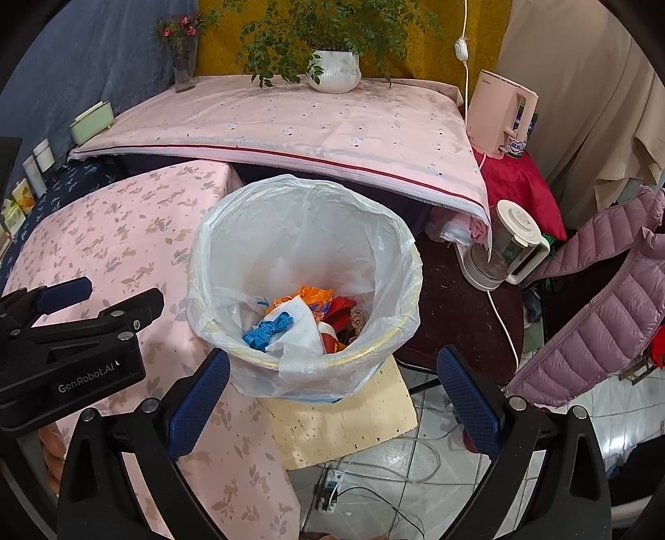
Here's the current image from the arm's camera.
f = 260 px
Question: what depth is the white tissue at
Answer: 34.6 cm.

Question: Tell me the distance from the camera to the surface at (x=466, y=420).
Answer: 7.5 cm.

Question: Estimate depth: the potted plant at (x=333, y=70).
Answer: 52.8 cm.

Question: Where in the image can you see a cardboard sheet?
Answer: (x=344, y=428)

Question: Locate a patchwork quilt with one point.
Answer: Patchwork quilt not visible.

